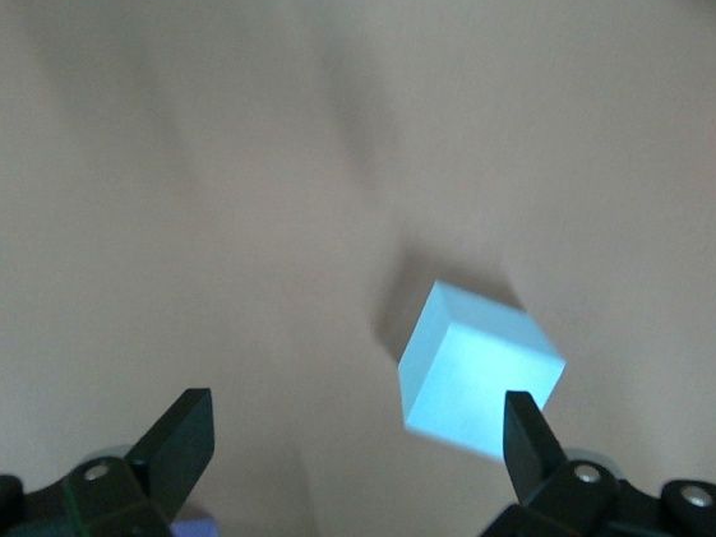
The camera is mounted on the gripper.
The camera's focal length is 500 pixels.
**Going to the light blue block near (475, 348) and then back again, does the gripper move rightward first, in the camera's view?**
yes

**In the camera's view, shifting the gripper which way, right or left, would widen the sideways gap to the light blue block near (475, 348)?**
left

